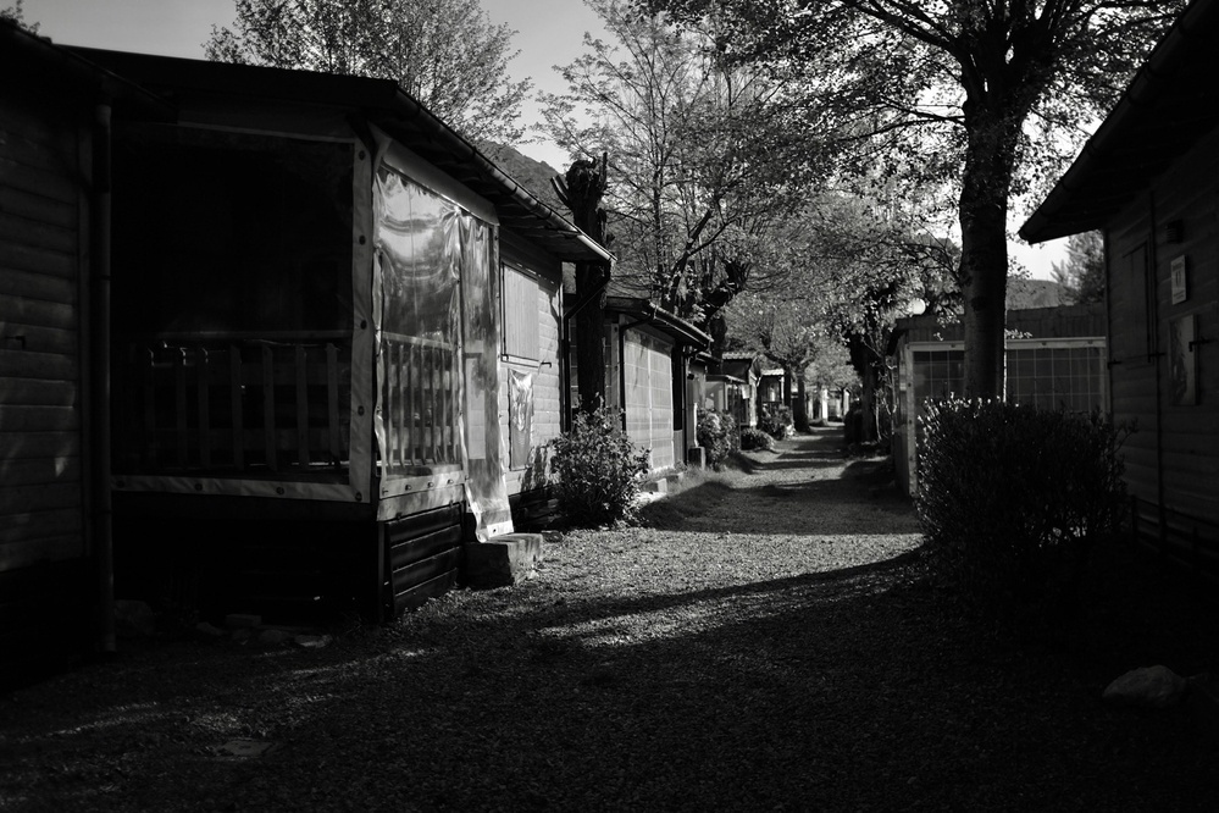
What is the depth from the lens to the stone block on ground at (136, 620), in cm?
612.1
